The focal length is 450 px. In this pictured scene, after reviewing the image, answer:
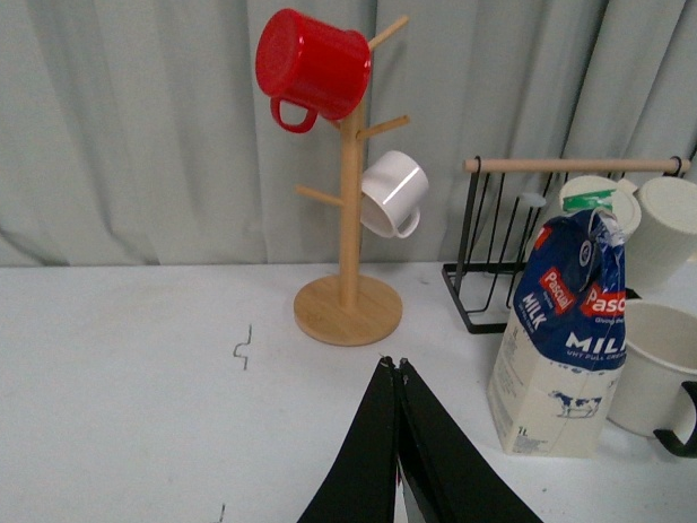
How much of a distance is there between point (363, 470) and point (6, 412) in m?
0.455

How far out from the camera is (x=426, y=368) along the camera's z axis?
1.473 feet

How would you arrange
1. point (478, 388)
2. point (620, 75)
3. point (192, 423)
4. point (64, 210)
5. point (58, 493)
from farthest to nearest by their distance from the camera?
point (64, 210), point (620, 75), point (478, 388), point (192, 423), point (58, 493)

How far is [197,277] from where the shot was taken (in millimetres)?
581

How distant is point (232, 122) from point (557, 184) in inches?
14.97

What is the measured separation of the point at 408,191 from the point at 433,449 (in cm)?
40.8

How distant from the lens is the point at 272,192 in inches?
20.74

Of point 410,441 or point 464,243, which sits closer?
point 410,441

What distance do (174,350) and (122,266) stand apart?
0.205 m

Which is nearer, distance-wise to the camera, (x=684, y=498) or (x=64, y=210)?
(x=684, y=498)

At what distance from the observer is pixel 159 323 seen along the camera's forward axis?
1.642 feet

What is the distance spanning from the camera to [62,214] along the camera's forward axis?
53.6 cm

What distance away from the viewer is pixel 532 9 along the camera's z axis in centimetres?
44.9

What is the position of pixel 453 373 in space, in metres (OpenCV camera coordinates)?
(0.104, 0.111, 0.446)

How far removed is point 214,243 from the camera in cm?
57.7

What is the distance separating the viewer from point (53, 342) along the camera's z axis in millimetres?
469

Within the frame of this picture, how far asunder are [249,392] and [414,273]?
0.904ft

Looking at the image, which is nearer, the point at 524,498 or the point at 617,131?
the point at 524,498

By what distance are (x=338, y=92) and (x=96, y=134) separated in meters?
0.297

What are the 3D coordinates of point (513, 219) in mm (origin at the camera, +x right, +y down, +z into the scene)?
(208, -53, 571)

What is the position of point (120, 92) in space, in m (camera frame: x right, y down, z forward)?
(-0.229, -0.170, 0.448)

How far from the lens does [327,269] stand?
0.605 m

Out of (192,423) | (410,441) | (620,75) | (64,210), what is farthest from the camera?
(64,210)
